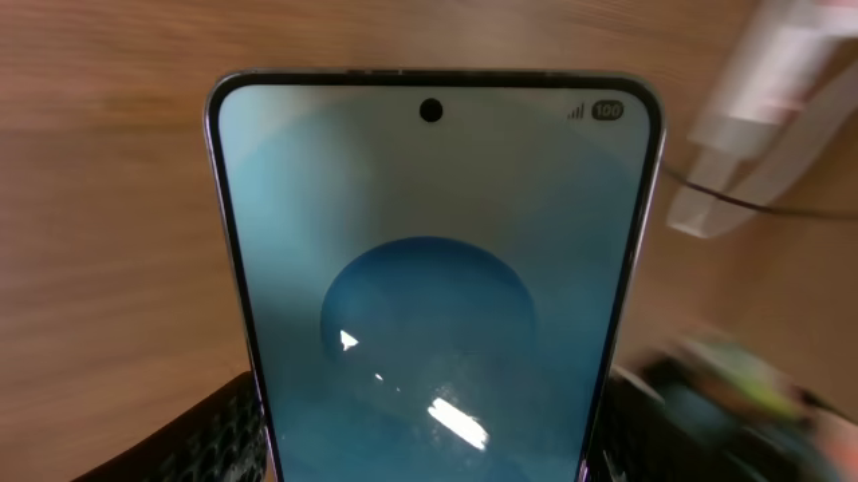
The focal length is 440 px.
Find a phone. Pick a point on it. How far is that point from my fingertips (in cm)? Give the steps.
Where the fingertips would meet: at (425, 395), depth: about 9.5 cm
Phone: at (436, 192), depth: about 7.9 cm
Forward = object depth - fingertip depth = 7.9 - 9.5 = -1.6 cm
Right of the fingertips: about 0.2 cm
Down from the fingertips: about -4.3 cm
Total distance = sqrt(forward^2 + right^2 + down^2) = sqrt((-1.6)^2 + 0.2^2 + (-4.3)^2) = 4.6 cm
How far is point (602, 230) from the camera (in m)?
0.081
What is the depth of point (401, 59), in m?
0.200
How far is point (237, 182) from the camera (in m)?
0.078
